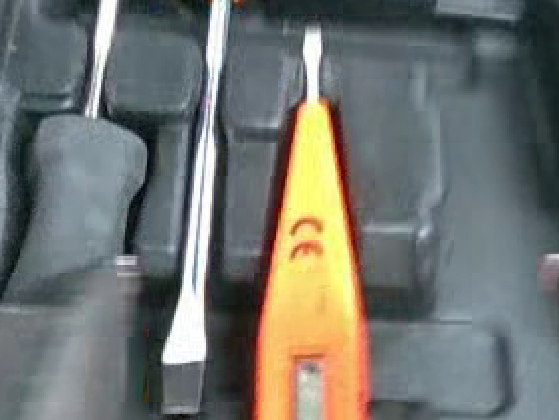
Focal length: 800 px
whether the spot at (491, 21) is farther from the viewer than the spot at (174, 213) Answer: yes
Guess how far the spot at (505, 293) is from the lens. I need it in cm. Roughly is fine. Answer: 16
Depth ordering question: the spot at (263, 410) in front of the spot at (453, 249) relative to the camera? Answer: yes
